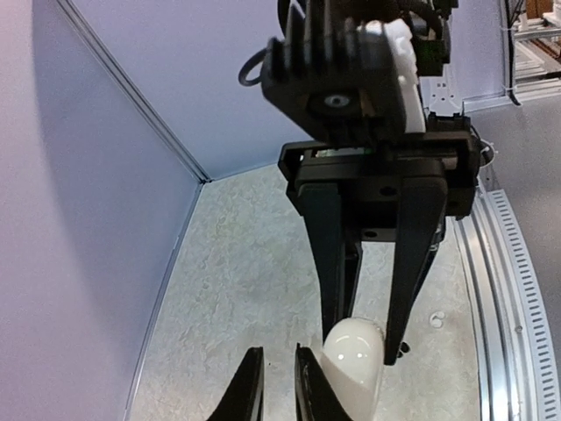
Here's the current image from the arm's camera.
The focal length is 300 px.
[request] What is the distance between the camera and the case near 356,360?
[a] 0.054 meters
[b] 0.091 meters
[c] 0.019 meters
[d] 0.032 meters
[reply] [b] 0.091 meters
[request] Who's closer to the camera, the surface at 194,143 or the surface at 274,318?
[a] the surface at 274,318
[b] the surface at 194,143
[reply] [a] the surface at 274,318
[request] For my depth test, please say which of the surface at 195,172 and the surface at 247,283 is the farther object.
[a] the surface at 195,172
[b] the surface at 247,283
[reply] [a] the surface at 195,172
